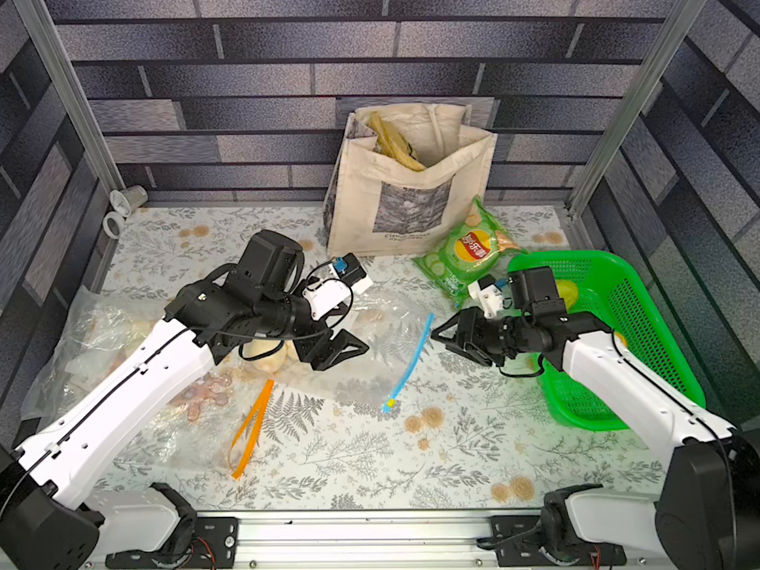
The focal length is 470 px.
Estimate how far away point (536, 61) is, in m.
0.983
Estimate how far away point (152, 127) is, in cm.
109.3
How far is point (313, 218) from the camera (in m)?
1.209
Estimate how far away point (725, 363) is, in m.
0.805
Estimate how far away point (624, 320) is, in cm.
98.1
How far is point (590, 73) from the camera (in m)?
0.998
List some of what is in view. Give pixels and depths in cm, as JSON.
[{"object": "beige canvas tote bag", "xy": [377, 207], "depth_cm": 101.0}, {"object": "yellow snack packet in tote", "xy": [392, 142], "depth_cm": 96.7}]
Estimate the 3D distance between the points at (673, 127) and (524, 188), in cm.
37.2
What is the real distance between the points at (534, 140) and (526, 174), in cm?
11.0
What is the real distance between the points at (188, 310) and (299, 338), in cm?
17.2
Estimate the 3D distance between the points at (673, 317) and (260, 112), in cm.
94.6
